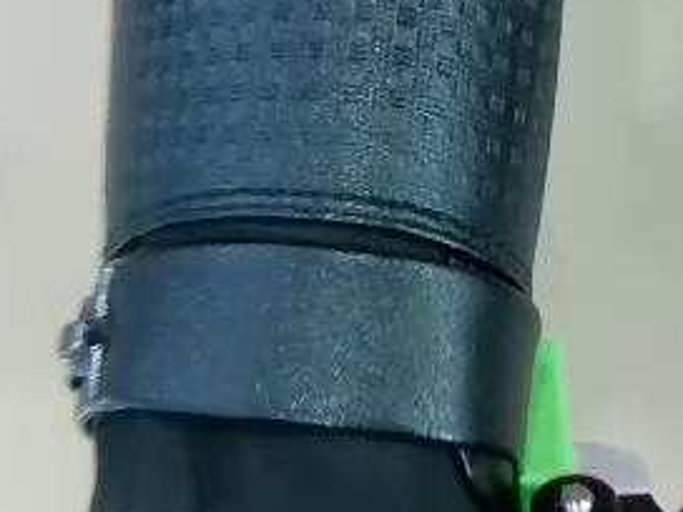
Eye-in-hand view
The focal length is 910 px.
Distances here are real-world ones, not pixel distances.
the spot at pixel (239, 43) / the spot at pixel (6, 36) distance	286 millimetres
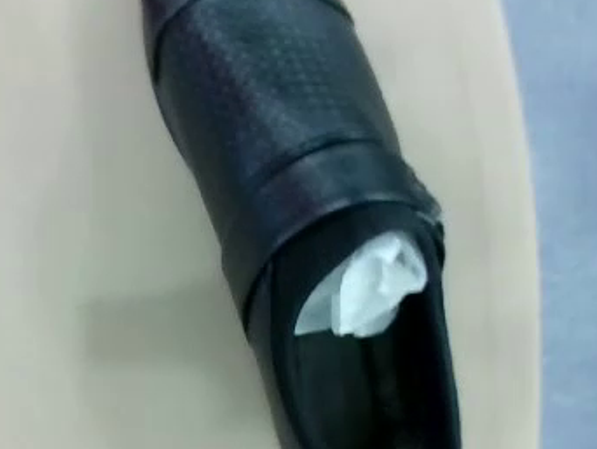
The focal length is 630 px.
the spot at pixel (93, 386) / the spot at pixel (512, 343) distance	209 millimetres
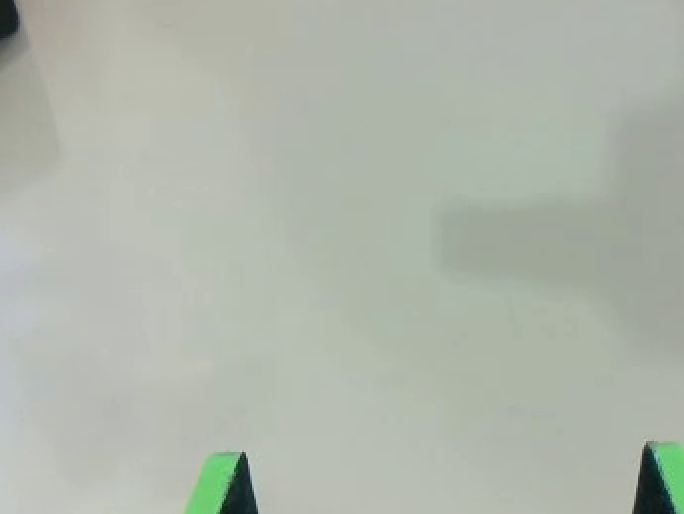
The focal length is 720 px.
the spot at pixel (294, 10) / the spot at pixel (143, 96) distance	92 millimetres
